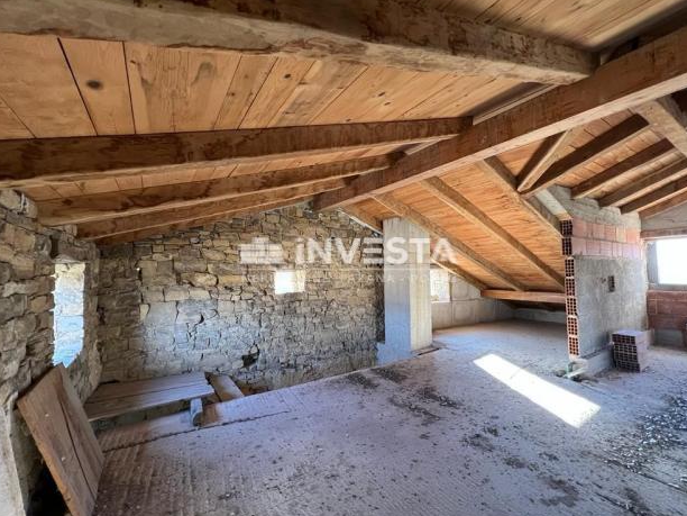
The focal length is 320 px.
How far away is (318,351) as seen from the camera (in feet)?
17.3

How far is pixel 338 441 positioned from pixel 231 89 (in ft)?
8.64

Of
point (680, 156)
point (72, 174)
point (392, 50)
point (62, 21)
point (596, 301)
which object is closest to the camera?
point (62, 21)

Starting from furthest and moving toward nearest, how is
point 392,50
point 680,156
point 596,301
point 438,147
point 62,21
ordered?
point 596,301, point 680,156, point 438,147, point 392,50, point 62,21

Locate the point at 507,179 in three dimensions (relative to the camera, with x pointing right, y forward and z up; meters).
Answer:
(1.77, 3.46, 0.85)

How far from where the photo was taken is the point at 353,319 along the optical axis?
5.68 metres

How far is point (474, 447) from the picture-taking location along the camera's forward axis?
99.5 inches

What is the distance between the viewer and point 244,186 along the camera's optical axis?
103 inches

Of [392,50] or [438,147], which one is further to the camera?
[438,147]

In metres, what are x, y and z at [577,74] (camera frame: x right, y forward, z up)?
(1.09, 1.49, 0.85)

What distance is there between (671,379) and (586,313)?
1.22m

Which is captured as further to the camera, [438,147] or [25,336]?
[438,147]

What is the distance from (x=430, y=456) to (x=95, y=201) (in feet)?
9.87

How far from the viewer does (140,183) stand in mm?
2194

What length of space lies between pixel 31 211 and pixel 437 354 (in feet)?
16.0

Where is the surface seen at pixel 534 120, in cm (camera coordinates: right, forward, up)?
(119, 199, 85)

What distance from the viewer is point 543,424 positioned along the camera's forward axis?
9.38 ft

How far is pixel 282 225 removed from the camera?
16.3 feet

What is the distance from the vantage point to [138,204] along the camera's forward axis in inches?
91.8

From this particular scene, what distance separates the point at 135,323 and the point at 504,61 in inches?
174

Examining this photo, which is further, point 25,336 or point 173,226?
point 173,226

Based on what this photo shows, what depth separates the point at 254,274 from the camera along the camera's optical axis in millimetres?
4714

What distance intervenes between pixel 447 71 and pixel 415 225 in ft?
13.6
